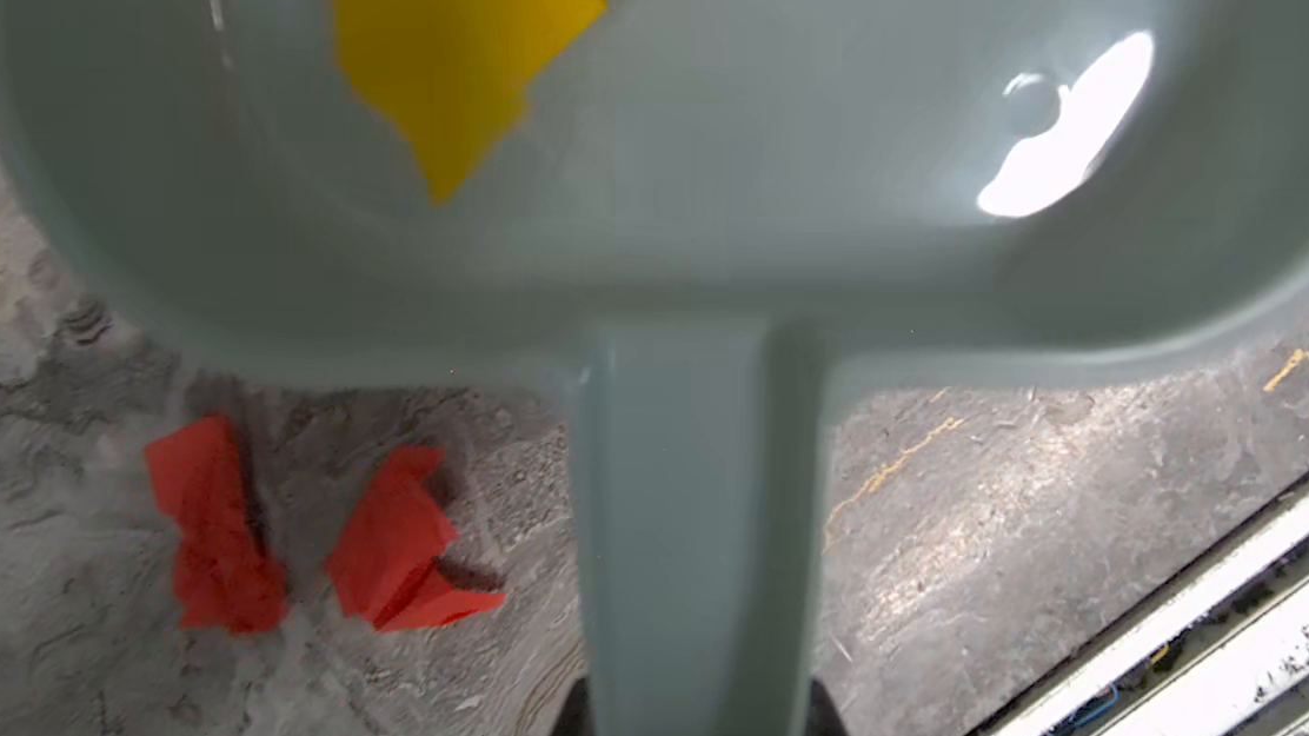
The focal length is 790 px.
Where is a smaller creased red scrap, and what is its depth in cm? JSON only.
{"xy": [230, 582], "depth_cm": 31.1}
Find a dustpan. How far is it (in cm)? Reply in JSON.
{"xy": [1030, 106], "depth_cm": 8.1}
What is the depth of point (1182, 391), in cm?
23.4
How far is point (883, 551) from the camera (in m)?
0.26
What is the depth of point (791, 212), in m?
0.08
